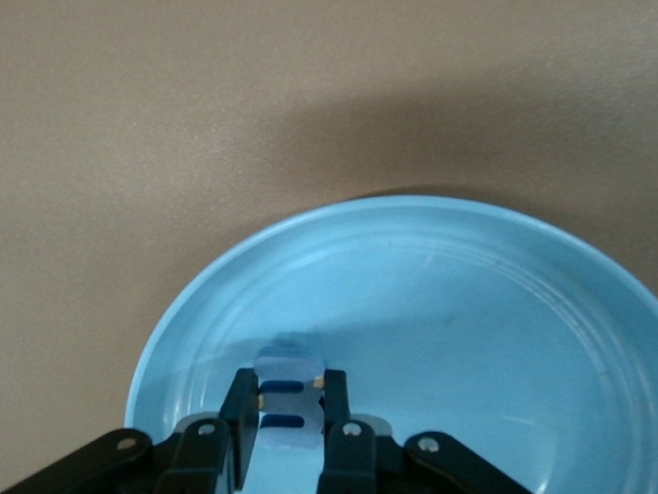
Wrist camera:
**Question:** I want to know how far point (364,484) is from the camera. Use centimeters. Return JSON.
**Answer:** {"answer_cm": 9.0}

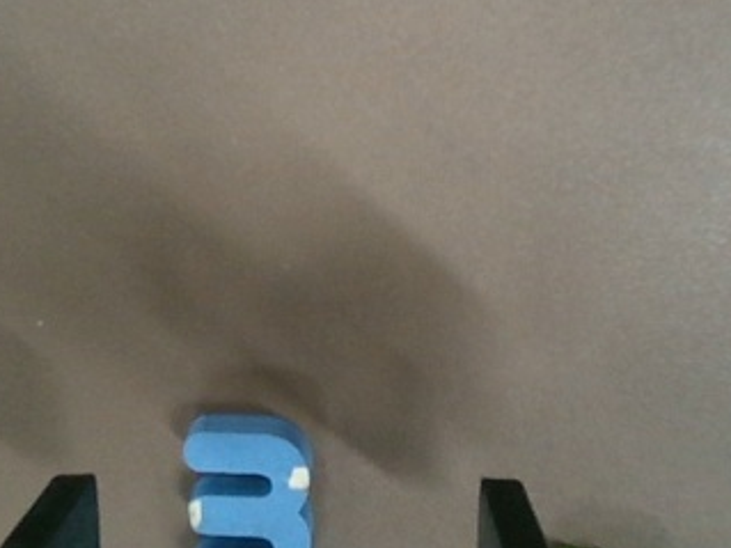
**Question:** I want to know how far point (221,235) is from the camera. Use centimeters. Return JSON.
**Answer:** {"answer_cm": 16.3}

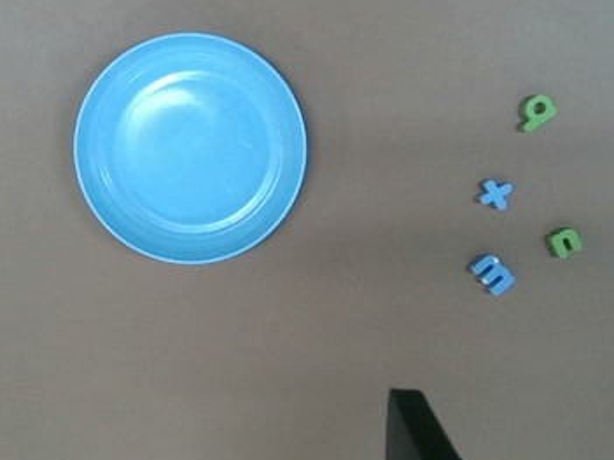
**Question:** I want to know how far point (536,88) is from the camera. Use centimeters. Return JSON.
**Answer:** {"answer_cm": 62.2}

